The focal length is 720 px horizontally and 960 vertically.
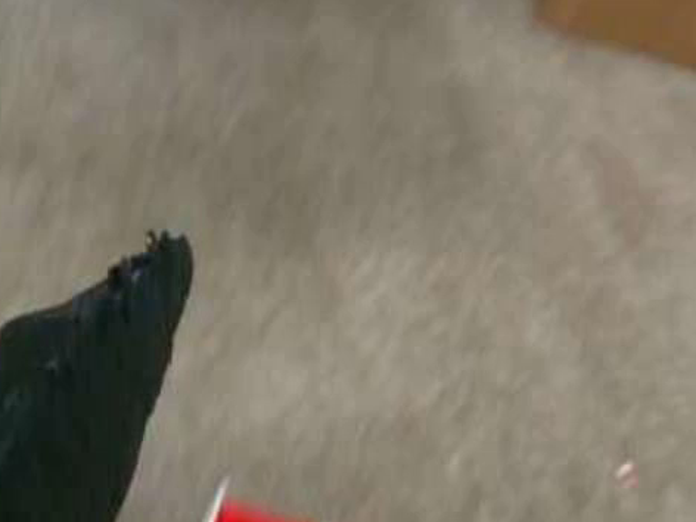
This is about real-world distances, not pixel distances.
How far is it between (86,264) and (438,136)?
7.89 inches

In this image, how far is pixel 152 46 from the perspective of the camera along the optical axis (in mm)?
345

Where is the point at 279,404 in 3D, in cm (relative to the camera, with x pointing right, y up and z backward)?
(-2.6, -4.2, -28.1)

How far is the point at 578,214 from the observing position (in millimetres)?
423

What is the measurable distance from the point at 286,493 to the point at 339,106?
0.17m

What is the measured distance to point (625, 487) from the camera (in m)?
0.33

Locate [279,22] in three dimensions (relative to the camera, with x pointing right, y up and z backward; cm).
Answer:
(-3.6, 9.6, -39.1)

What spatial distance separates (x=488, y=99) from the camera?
44.0 centimetres

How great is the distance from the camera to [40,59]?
315 mm

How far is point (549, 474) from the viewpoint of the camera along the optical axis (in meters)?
0.32

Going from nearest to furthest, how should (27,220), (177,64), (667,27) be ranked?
(27,220)
(177,64)
(667,27)

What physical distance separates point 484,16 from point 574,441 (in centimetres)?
24.6

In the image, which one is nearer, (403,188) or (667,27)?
(403,188)

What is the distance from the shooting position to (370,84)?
398 mm

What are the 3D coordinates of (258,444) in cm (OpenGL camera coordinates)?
(-3.2, -5.1, -26.9)

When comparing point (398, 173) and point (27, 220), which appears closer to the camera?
point (27, 220)

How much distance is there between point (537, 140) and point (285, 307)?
0.21 meters

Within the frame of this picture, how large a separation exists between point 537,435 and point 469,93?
177 millimetres

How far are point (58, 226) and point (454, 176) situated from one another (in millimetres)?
201

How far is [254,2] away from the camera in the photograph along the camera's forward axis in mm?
390

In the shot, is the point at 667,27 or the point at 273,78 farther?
the point at 667,27

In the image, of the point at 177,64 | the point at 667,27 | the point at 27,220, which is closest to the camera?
the point at 27,220

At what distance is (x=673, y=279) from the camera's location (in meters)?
0.43
